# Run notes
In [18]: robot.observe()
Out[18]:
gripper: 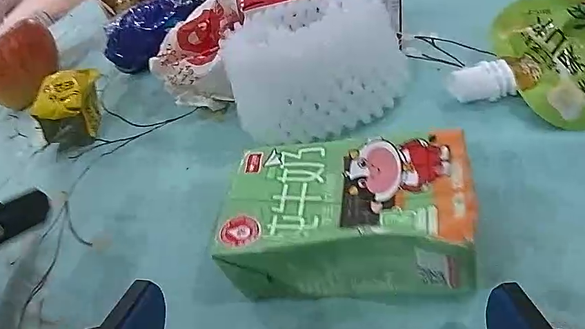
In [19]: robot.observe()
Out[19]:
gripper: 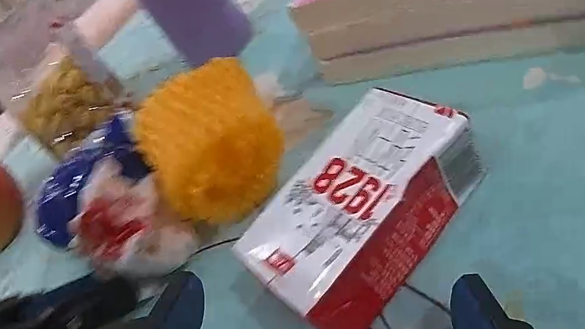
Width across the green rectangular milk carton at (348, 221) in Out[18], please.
approx. 5 centimeters
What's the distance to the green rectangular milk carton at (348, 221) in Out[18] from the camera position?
approx. 12 centimeters
